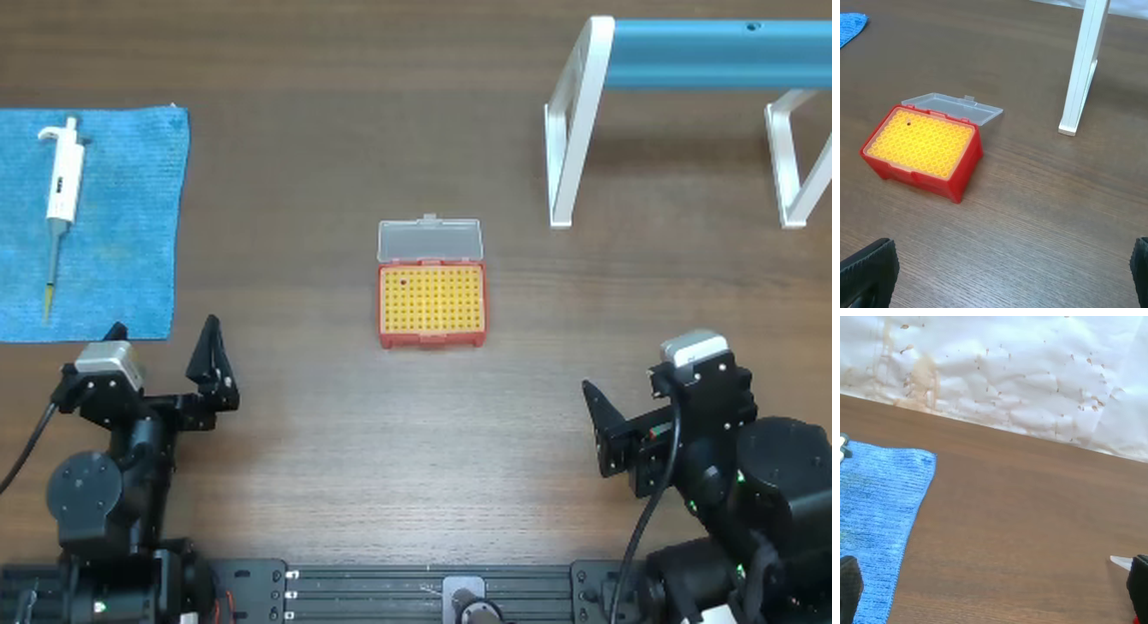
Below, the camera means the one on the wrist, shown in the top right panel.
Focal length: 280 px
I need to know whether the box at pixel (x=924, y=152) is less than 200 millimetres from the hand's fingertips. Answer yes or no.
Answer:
no
